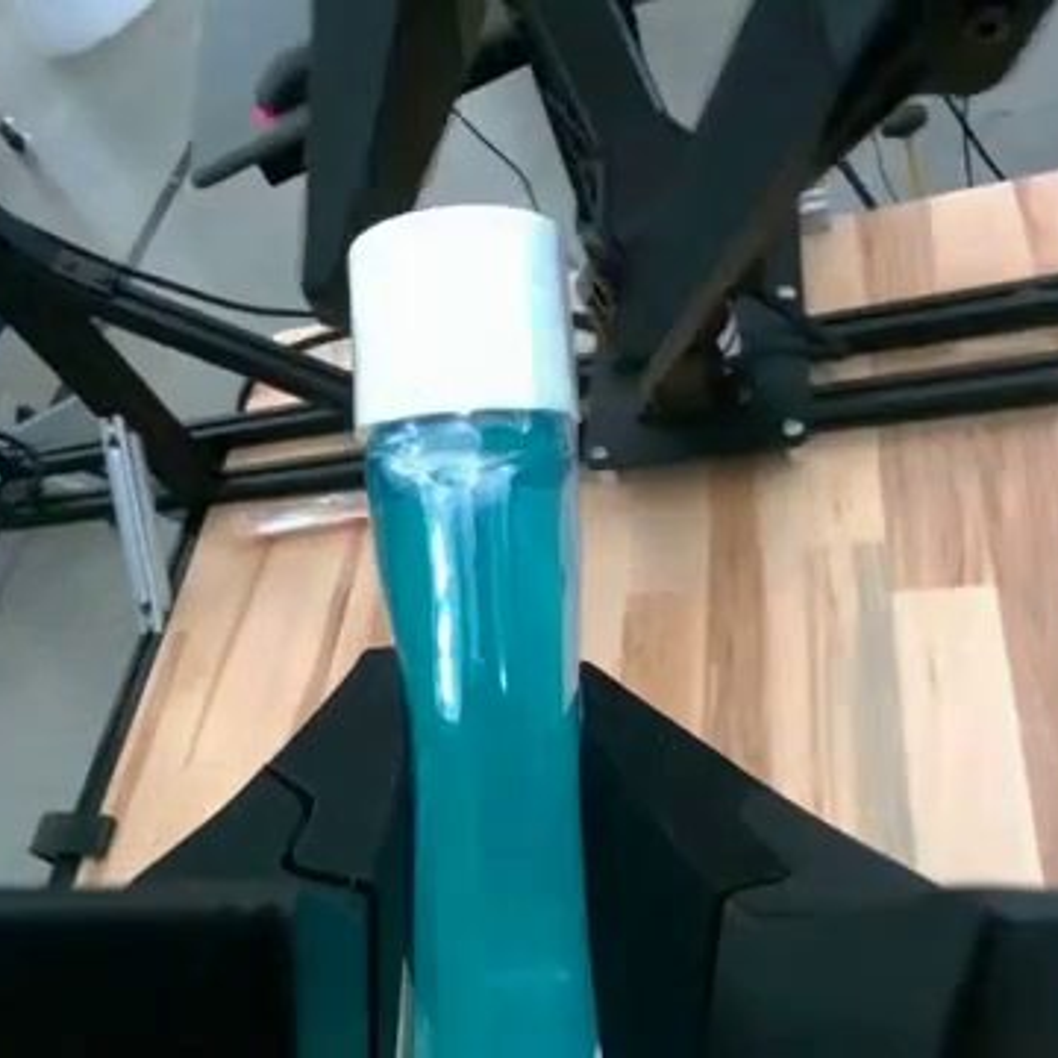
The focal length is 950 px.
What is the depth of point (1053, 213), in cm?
54.0
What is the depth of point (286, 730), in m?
0.57
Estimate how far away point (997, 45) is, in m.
0.12
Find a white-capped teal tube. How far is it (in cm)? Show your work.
Position in the image: (459, 274)
Opposite edges: (394, 638), (576, 629)
Span in the image = √((576 - 394)² + (638 - 629)²) = 182 px
True span ≈ 1.7 cm
Distance = focal length · true span / span in the image = 950 · 1.7 / 182 = 8.9 cm
